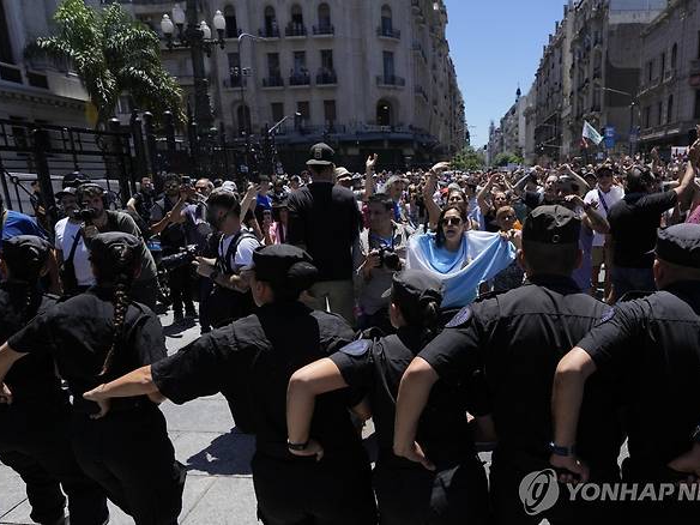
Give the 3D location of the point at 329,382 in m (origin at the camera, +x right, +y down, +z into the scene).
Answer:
(-0.08, 0.44, 1.78)

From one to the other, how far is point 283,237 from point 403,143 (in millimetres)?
37033

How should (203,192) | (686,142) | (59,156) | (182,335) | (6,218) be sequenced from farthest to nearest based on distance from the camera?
(686,142), (59,156), (203,192), (182,335), (6,218)

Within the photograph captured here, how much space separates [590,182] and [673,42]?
122 ft

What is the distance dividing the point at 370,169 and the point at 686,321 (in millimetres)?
4001

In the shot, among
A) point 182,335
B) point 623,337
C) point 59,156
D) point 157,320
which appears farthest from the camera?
point 59,156

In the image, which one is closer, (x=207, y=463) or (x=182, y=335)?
(x=207, y=463)

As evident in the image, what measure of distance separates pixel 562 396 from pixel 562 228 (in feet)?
2.10

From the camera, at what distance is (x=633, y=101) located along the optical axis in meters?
47.1

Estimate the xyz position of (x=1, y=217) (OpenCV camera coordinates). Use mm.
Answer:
(-2989, -387, 4241)

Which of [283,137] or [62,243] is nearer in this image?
[62,243]

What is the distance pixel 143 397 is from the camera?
2289mm

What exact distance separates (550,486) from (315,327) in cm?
108

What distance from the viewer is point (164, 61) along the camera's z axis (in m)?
41.8

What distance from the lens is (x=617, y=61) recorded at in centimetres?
4952

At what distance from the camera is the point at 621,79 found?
4982 centimetres

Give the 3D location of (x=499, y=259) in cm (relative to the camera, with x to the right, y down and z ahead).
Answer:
(119, -2, 382)

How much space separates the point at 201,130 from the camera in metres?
13.7

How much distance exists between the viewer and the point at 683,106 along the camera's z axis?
34433 millimetres

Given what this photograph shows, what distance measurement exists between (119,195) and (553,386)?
10325 millimetres

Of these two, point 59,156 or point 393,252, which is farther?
point 59,156

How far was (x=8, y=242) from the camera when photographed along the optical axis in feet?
8.30

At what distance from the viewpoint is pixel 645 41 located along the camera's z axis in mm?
42592
